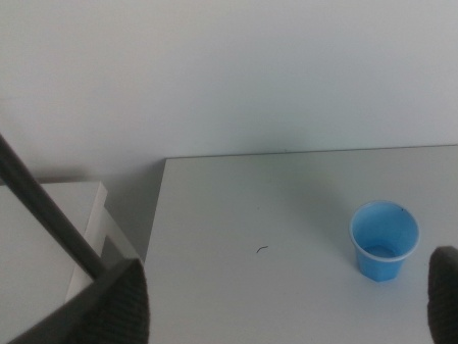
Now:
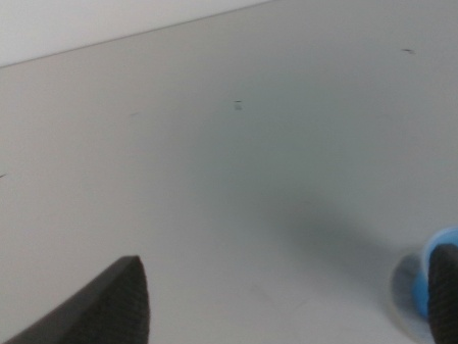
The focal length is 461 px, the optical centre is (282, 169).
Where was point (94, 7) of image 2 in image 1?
[366, 122]
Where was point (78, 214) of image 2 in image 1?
[327, 301]
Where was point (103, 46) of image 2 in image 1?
[361, 150]
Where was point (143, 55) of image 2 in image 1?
[394, 165]
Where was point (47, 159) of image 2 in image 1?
[307, 244]
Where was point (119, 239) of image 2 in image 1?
[359, 336]
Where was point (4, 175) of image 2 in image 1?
[273, 249]
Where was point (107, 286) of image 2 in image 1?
on the gripper
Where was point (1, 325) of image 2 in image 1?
out of view
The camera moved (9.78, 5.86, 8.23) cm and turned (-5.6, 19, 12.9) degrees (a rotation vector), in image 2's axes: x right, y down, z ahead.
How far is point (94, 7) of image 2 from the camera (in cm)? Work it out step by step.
Match in image 1: (366, 122)
Lens distortion: small
Without the rotation = (366, 122) rotated by (5.6, -19, -12.9) degrees = (195, 75)
Shift in x = 195 - 94 = 101 px
Pixels from centre = 195 - 282 = -87 px
Depth = (focal length * move right - pixels from centre * move ahead) / shift = (461 * 9.78 - (-87) * 8.23) / 101 = (4508.58 - (-716.01)) / 101 = 5224.59 / 101 = 51.7 cm
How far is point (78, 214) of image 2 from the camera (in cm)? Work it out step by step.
Match in image 1: (327, 301)
Lens distortion: small
Without the rotation = (327, 301) rotated by (5.6, -19, -12.9) degrees = (197, 259)
Shift in x = 197 - 78 = 119 px
Pixels from centre = 197 - 282 = -85 px
Depth = (focal length * move right - pixels from centre * move ahead) / shift = (461 * 9.78 - (-85) * 8.23) / 119 = (4508.58 - (-699.55)) / 119 = 5208.13 / 119 = 43.8 cm
